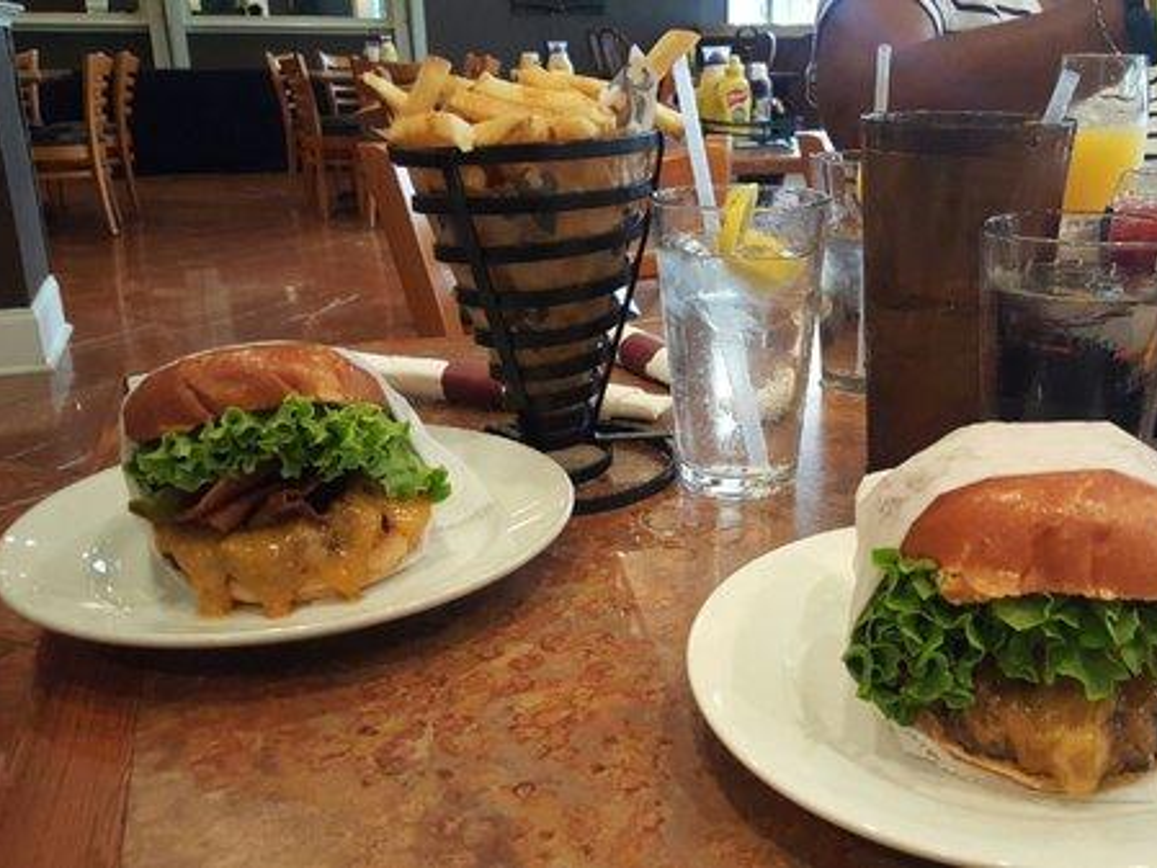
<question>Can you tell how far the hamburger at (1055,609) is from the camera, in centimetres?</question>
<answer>Around 48.7 centimetres.</answer>
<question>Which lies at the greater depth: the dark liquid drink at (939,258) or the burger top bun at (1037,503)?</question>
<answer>The dark liquid drink sits farther back.</answer>
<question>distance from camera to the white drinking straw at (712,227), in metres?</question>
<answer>Approximately 0.742 metres.</answer>
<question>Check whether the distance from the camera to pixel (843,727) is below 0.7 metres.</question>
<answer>yes</answer>
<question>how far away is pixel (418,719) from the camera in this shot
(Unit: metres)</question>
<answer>Roughly 0.560 metres.</answer>
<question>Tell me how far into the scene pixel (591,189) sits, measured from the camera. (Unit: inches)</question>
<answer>Depth: 28.0 inches.</answer>
